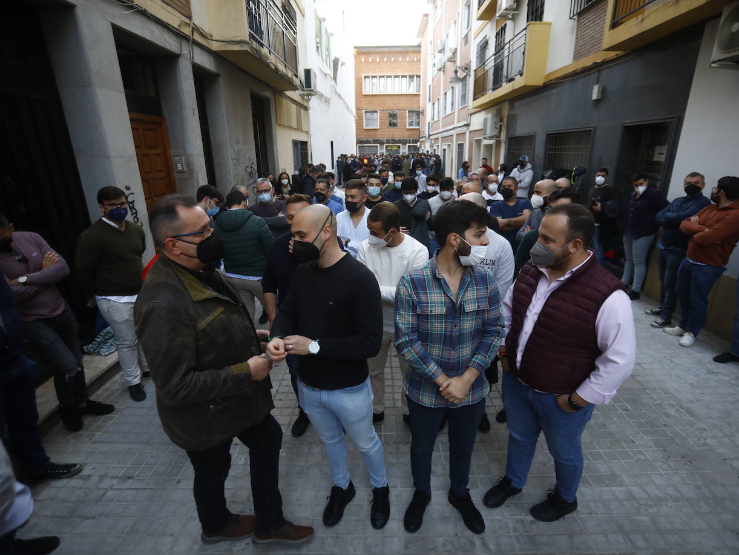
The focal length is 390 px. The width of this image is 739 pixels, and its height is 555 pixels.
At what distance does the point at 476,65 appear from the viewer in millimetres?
17874

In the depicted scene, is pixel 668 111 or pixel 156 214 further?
pixel 668 111

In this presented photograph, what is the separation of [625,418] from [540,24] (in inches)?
412

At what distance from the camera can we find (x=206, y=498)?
2.20 m

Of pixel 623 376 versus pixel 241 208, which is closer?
pixel 623 376

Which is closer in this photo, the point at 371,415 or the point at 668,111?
the point at 371,415

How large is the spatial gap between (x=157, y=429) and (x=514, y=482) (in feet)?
9.64

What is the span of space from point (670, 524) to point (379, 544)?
6.06 ft

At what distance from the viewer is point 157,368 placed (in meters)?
1.68

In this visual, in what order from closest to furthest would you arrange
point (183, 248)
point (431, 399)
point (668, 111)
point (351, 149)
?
point (183, 248) < point (431, 399) < point (668, 111) < point (351, 149)

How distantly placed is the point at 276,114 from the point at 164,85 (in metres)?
6.27

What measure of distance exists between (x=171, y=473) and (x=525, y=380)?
2.64 m

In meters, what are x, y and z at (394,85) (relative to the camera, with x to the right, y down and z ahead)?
(2.96, -21.72, 43.89)

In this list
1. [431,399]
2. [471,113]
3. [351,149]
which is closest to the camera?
[431,399]

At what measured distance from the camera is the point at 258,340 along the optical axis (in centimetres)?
222

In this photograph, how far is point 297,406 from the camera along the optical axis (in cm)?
368

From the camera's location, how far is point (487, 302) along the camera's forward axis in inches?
82.4

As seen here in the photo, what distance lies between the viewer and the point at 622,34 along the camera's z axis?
6.08 meters

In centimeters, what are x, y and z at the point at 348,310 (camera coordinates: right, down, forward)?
(-11, 17, 205)

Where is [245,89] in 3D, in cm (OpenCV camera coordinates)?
(-306, -464, 974)

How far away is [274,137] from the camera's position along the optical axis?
40.1ft

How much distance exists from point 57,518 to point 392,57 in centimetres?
4915

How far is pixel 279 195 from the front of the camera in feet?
30.1
